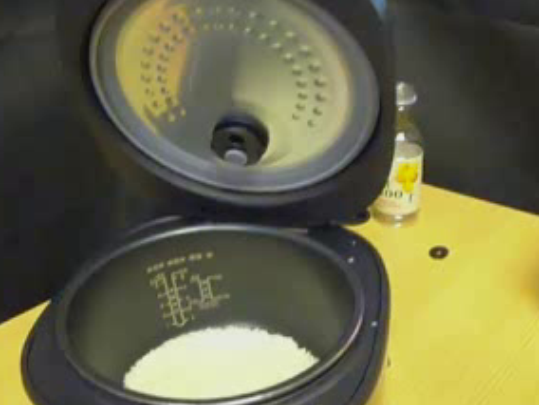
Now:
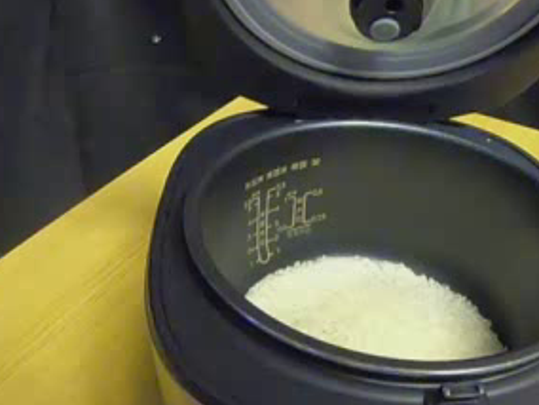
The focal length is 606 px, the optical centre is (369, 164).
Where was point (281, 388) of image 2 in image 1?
[59, 399]
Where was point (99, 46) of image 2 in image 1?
hidden
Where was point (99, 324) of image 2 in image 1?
hidden
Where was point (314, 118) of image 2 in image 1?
[206, 223]
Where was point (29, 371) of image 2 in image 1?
[20, 387]
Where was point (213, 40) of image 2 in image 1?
[126, 166]
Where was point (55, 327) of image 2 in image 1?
hidden
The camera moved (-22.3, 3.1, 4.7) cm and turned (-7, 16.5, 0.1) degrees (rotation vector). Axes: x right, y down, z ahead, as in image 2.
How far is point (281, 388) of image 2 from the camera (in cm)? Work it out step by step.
Match in image 1: (59, 399)
Lens distortion: too large to triangulate
Estimated depth: about 19.7 cm
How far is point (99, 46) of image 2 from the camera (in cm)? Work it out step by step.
Match in image 1: hidden, so can't triangulate
Estimated depth: about 91.8 cm
